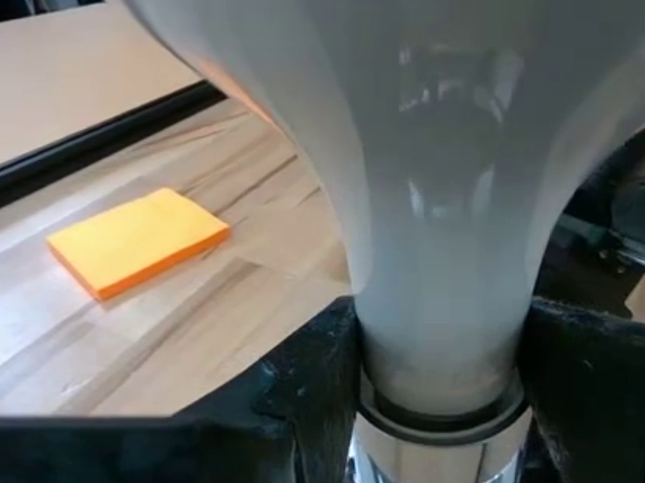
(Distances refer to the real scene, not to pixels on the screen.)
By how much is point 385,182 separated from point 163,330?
0.638 feet

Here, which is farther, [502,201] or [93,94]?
[93,94]

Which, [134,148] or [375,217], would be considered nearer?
[375,217]

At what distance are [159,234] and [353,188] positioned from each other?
246mm

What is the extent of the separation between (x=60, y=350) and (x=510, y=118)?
0.232 m

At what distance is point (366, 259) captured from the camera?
0.272ft

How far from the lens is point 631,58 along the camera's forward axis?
0.170ft

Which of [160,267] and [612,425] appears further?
[160,267]

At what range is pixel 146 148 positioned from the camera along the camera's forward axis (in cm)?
41.5

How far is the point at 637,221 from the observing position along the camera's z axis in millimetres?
137

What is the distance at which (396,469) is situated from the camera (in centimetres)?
9.7

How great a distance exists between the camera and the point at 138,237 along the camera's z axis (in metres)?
0.299

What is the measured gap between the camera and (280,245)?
286mm

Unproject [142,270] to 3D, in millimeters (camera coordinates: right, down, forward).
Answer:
(-92, 15, 272)

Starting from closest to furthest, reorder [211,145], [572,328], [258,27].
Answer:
1. [258,27]
2. [572,328]
3. [211,145]

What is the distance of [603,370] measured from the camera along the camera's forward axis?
69 mm

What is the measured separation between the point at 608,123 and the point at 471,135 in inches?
0.71

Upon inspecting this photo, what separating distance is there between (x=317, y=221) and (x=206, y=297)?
0.081 meters

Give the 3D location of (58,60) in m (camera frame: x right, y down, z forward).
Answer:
(-0.327, -0.227, 0.666)

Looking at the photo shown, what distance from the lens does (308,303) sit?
0.243 m

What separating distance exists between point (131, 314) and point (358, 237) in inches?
7.84

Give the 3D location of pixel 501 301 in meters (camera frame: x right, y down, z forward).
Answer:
(0.030, 0.010, 0.081)

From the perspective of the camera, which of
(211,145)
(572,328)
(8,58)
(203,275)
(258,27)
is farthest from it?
(8,58)
